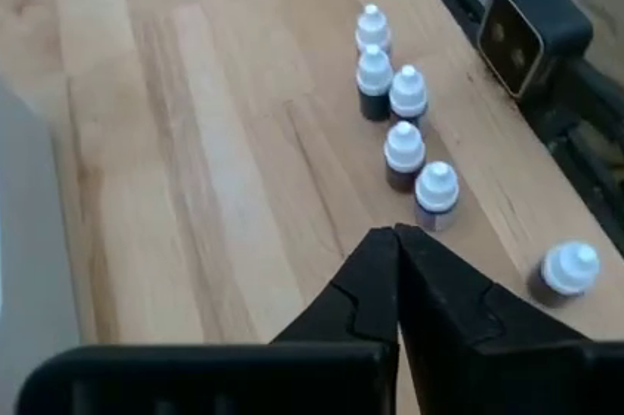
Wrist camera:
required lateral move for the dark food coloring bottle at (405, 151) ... Right.
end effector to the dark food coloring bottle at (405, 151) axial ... 9.2 centimeters.
